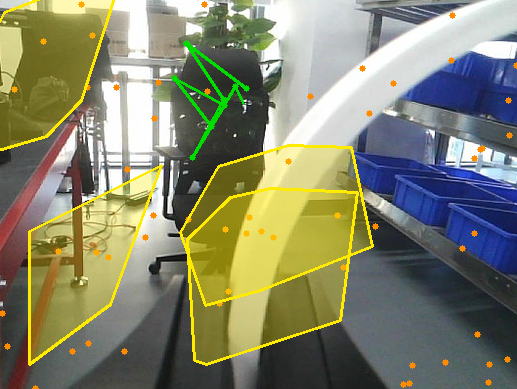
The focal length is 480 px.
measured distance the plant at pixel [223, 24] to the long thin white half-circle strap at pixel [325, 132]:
11ft
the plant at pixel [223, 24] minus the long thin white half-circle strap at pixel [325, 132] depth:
10ft
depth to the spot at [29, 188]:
4ft
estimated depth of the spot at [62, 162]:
5ft
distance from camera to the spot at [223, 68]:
7ft
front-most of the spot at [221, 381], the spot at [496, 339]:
The spot at [221, 381]
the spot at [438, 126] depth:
7ft
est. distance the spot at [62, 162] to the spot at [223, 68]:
3ft
